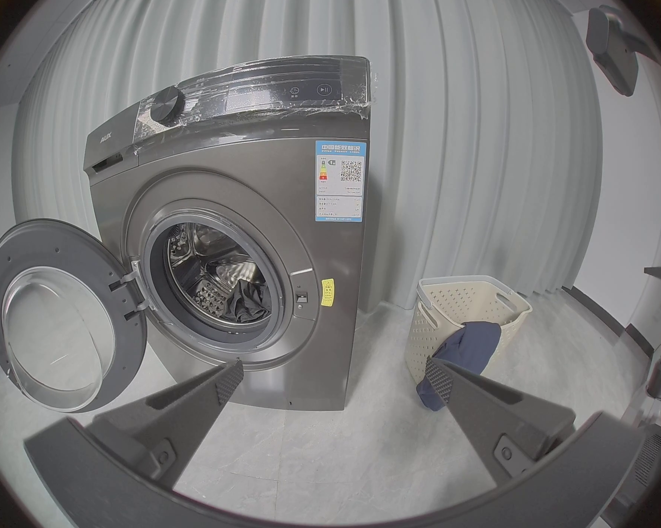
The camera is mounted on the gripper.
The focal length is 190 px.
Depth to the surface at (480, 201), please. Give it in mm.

789 mm.

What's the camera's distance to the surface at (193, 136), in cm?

20.9 cm.

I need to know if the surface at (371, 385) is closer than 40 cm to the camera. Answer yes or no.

No.

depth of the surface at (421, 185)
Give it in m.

0.750 m.

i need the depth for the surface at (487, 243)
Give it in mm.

841 mm.

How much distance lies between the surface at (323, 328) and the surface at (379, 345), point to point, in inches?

21.6 in.

